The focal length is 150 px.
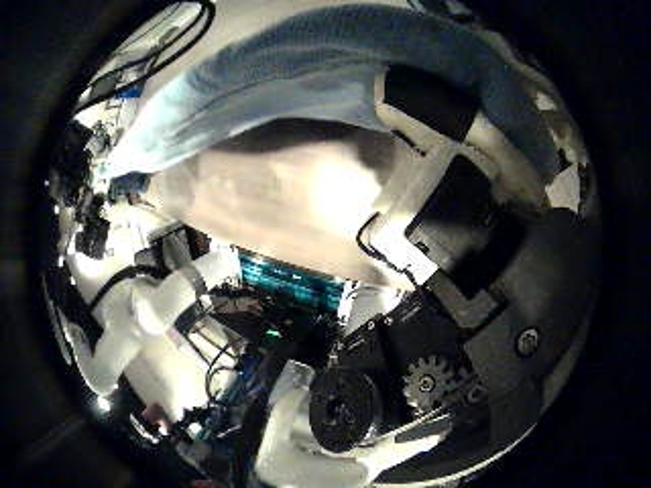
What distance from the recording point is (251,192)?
247 mm

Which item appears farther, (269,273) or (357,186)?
(269,273)

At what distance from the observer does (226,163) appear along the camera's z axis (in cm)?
23.9

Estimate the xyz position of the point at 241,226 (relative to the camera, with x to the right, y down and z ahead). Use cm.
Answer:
(-15.5, -2.6, 28.2)

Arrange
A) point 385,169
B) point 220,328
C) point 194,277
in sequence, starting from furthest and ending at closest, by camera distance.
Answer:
1. point 220,328
2. point 194,277
3. point 385,169

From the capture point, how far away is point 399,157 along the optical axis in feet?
0.547

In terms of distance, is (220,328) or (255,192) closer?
(255,192)

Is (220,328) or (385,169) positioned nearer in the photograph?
(385,169)

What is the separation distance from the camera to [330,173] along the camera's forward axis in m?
0.200

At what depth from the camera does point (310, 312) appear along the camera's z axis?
1.425 feet

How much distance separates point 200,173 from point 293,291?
38.6cm

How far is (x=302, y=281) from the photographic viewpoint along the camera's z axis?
407mm

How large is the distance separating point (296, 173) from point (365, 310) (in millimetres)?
284

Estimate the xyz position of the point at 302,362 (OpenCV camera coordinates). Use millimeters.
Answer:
(-42, 295, 305)

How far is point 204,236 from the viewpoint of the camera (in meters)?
1.512

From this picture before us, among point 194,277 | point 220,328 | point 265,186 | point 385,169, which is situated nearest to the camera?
point 385,169

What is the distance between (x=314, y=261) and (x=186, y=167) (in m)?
0.380

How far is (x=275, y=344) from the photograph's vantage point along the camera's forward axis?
0.334m

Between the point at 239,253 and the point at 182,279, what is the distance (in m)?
0.176

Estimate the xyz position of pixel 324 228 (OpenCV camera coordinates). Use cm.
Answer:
(0.7, -1.7, 23.3)

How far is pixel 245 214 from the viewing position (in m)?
0.268

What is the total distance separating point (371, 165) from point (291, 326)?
16.73 inches

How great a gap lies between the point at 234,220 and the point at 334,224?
200 millimetres
